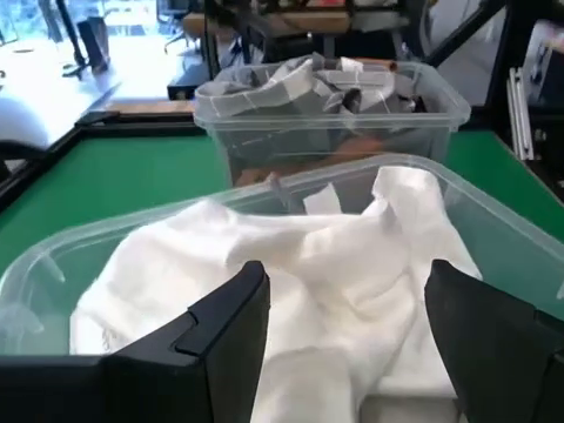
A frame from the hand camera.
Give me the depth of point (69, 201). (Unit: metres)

0.517 m

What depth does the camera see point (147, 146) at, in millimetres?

647 mm

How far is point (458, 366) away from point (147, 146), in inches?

25.1 in

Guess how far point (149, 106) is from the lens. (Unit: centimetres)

78.0 cm

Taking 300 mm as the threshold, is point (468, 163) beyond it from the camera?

yep

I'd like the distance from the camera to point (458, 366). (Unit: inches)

3.2 in

